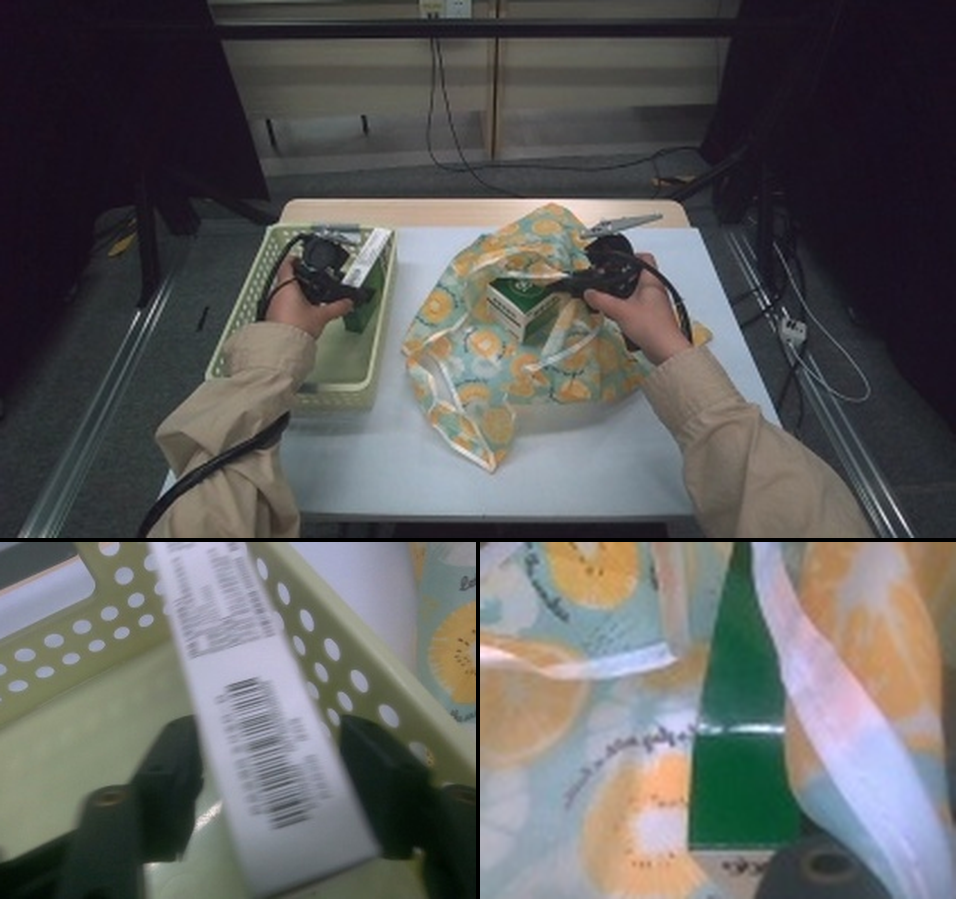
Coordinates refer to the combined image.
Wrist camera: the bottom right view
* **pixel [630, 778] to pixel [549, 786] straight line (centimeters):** 2.7
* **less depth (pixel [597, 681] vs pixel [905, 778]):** pixel [905, 778]
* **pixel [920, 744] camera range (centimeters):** 8.5
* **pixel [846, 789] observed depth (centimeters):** 7.9
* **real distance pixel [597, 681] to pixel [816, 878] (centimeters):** 19.6
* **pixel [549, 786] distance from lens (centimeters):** 25.7
